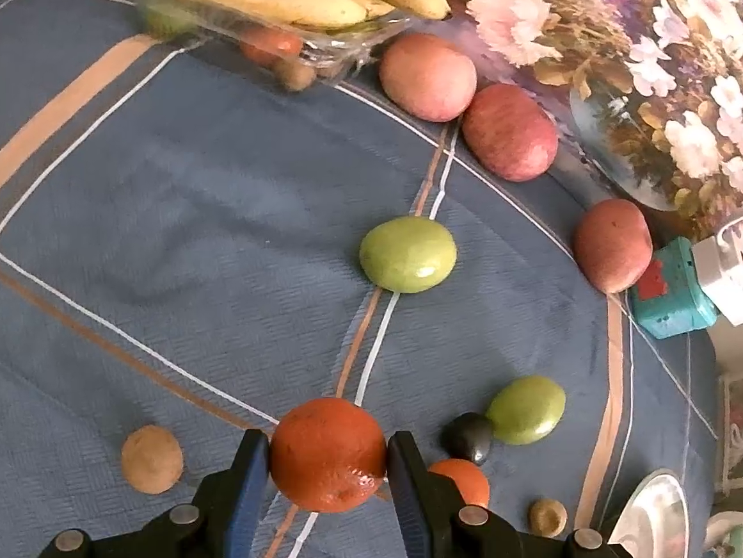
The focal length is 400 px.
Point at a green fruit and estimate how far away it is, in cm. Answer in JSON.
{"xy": [407, 254], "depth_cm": 18.3}
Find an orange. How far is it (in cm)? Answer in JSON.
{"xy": [329, 456], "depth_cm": 11.1}
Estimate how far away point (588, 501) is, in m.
0.224
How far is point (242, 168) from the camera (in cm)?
19.7
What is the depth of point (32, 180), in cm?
15.6
